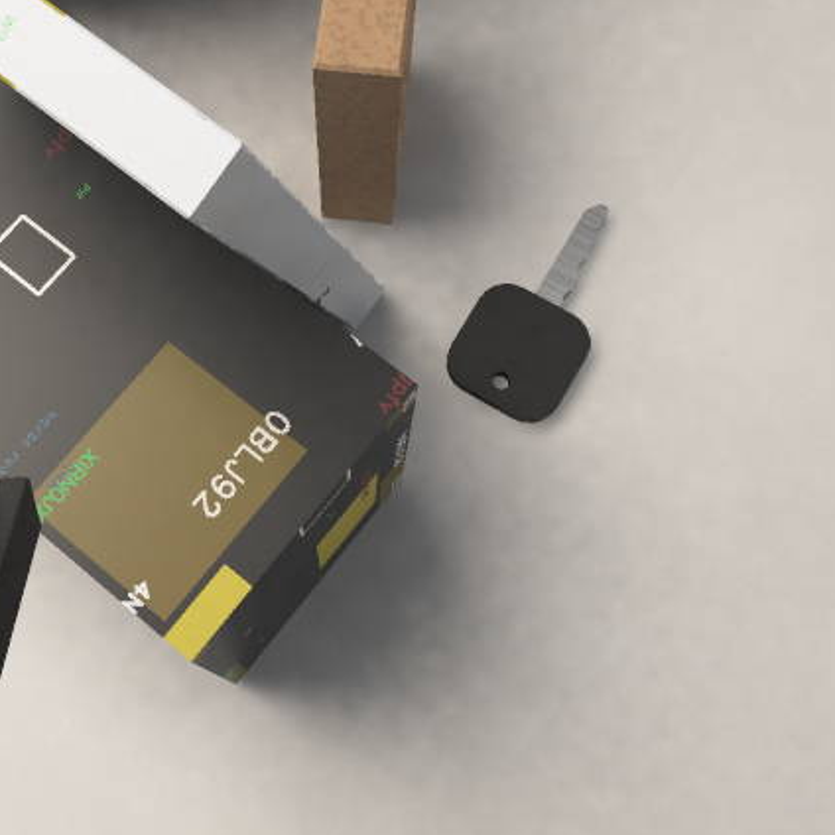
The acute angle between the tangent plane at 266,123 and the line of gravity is 90 deg.
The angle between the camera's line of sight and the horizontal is 74 deg.
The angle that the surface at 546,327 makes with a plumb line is 90 deg.
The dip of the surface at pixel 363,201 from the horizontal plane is 90 deg.
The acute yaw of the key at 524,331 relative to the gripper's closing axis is 58 deg.
